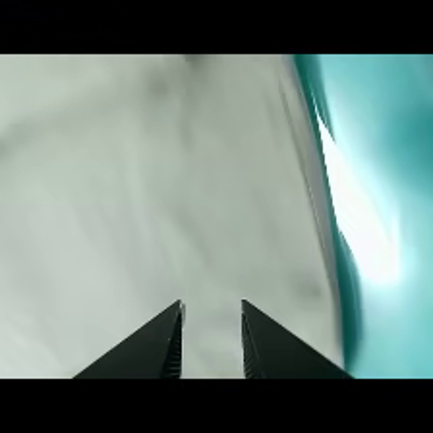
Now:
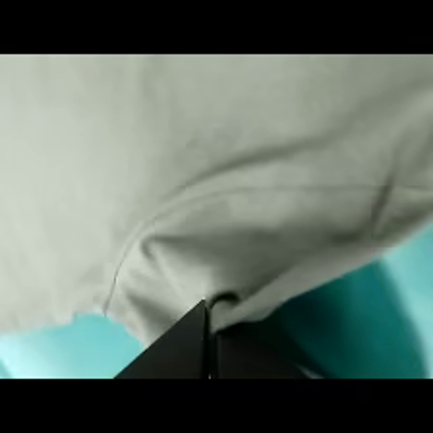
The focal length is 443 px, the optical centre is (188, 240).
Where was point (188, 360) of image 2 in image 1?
on the gripper
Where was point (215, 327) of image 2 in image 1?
on the gripper
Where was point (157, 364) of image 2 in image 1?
on the gripper
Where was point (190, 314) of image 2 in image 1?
on the gripper
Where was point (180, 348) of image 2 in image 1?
on the gripper
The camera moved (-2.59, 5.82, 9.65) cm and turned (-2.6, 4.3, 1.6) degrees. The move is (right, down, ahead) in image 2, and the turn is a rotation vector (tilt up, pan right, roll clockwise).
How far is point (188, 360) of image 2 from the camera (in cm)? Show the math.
Match in image 1: it moves with the camera, so can't triangulate
Estimated depth ≈ 13.7 cm
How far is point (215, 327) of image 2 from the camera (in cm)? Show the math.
Match in image 1: it moves with the camera, so can't triangulate
Estimated depth ≈ 16.7 cm
